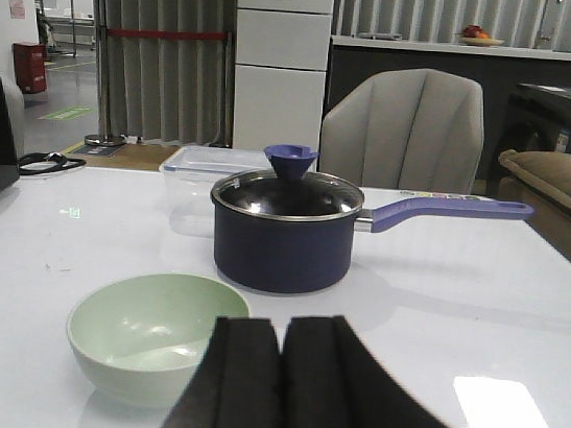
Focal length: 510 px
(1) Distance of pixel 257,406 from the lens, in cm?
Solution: 8.3 cm
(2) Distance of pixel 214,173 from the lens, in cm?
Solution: 69.3 cm
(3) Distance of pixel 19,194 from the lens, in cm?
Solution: 76.6 cm
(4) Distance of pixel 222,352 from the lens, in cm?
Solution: 9.6 cm
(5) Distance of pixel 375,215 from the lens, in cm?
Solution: 58.3 cm
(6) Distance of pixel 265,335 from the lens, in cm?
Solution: 10.3 cm
